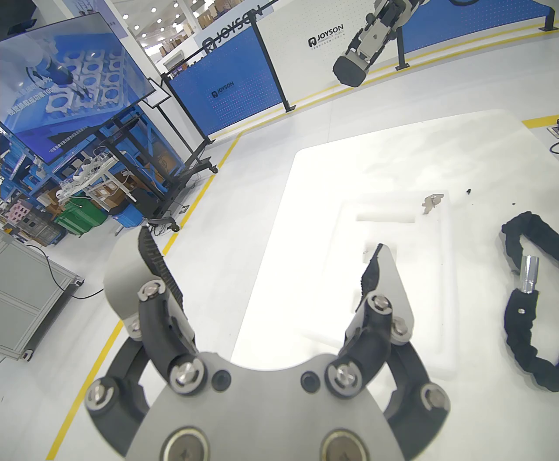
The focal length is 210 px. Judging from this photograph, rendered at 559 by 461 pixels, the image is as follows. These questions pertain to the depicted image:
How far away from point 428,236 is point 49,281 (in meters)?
3.297

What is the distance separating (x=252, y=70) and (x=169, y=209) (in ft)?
6.919

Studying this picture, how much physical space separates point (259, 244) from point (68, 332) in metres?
2.040

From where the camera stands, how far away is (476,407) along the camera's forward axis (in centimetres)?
20.2

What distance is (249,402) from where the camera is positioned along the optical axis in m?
0.057

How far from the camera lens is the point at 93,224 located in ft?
11.278

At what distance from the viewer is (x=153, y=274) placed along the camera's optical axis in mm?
89

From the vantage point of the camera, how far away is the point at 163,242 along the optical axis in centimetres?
208.2

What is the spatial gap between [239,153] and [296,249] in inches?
100.78

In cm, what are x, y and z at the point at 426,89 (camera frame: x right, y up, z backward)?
(146.5, 133.6, -180.7)

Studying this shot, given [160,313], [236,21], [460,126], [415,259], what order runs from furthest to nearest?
[236,21] > [460,126] > [415,259] > [160,313]

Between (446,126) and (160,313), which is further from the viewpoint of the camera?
(446,126)

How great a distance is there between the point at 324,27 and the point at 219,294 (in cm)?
296.5

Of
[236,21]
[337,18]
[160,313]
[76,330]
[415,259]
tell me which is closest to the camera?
[160,313]

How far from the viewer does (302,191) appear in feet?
1.928

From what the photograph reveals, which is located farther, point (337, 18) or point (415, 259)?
point (337, 18)

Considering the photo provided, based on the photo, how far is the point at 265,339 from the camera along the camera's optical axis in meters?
0.350

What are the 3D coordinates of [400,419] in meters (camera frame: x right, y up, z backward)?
(0.042, -0.059, -0.062)

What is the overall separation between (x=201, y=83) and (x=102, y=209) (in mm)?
2600

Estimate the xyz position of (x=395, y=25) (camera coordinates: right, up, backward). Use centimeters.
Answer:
(17.1, 27.9, -25.3)

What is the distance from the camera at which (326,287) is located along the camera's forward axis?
0.343 m

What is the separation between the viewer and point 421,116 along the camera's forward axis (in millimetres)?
1583

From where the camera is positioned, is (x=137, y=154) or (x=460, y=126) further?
(x=137, y=154)
